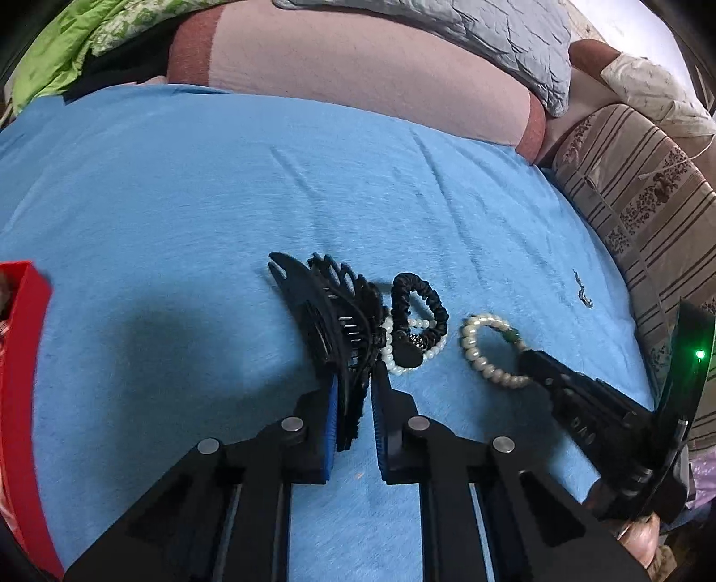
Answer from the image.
<question>Could you estimate how far point (456, 215) is from the camera in centimetres? Round it. Return JSON.</question>
<answer>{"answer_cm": 26}</answer>
<question>Which one is less deep in the scene, point (400, 254) or point (377, 104)? Return JSON.</question>
<answer>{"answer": "point (400, 254)"}</answer>
<question>Find the distance between point (239, 307) and the camera. (in centimetres) Round it. Return JSON.</question>
<answer>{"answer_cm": 15}</answer>
<question>In terms of distance to the camera, which is greater: point (155, 233) or point (501, 225)? Return JSON.</question>
<answer>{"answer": "point (501, 225)"}</answer>
<question>Say how far point (400, 254) is from point (213, 299). (in centimetres) Round it. Return JSON.</question>
<answer>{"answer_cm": 14}</answer>
<question>What's the camera depth reading for point (213, 299) in centimetres? Round it. Return JSON.</question>
<answer>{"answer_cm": 15}</answer>
